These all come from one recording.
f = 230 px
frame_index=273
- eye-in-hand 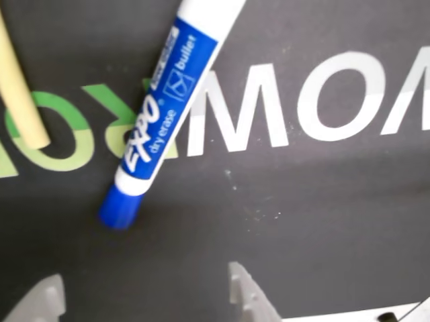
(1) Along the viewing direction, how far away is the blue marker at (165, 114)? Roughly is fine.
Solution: 9cm
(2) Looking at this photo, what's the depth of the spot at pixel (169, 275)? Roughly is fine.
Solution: 17cm
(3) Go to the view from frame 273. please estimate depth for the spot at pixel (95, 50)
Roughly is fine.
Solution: 9cm
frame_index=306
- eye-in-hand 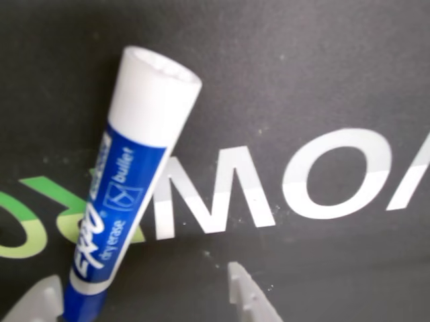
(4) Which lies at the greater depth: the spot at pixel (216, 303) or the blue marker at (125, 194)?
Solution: the spot at pixel (216, 303)
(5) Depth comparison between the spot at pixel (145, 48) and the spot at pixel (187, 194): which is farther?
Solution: the spot at pixel (187, 194)
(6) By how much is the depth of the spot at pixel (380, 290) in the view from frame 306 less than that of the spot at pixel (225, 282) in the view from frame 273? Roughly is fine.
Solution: 5cm
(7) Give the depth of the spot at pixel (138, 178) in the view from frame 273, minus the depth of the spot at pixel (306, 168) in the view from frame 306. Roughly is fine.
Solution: 2cm
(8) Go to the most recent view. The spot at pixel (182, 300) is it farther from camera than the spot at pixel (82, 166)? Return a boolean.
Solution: true
